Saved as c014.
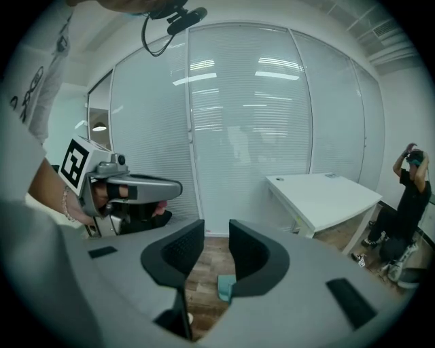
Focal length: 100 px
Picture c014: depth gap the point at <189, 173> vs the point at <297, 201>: 52.2 centimetres
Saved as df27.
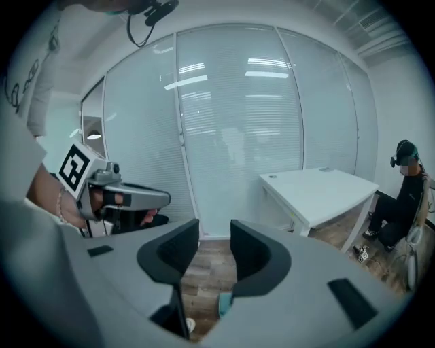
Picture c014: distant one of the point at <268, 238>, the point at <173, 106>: The point at <173, 106>
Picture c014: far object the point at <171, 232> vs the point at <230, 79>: The point at <230, 79>
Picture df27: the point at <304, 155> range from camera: 77.0 centimetres
